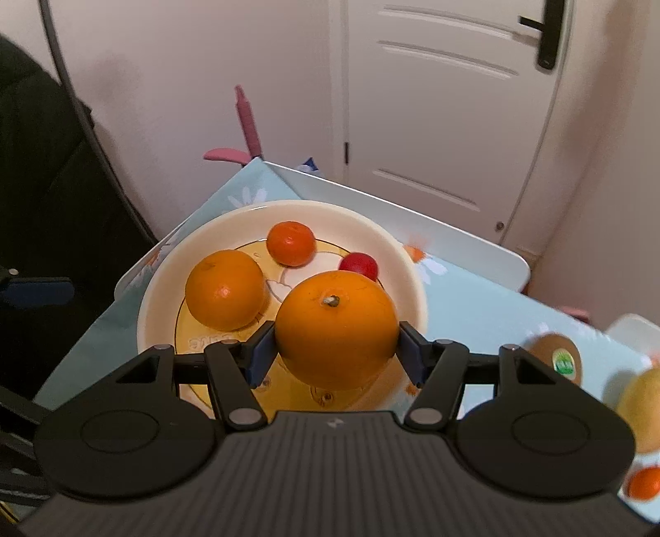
### Estimate the distance between the camera and the large orange at <335, 326>. In centimetres, please. Format: JSON
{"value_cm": 11.4}

### What's the distance to the plate at <156, 297> from the camera position? In centimetres, please. Format: JSON
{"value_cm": 20.5}

### If you measured from the camera, how much farther would the spot at <317, 111> be than the spot at <363, 369>? In centimetres, please. Format: JSON
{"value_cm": 102.0}

### I want to know how far the spot at <339, 297> is from the camera. In centimetres, please. Format: JSON
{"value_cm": 12.2}

### need distance the large orange at <335, 326> to the spot at <317, 111>
In centimetres, please. Format: JSON
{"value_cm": 118.2}

### In three-dimensional space, how far apart are the plate at <156, 297> and the spot at <470, 36>? In centimetres, please. Format: JSON
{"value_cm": 106.1}

### Estimate the distance between the camera and the spot at <470, 36>. In centimetres, please. Format: JSON
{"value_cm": 72.7}

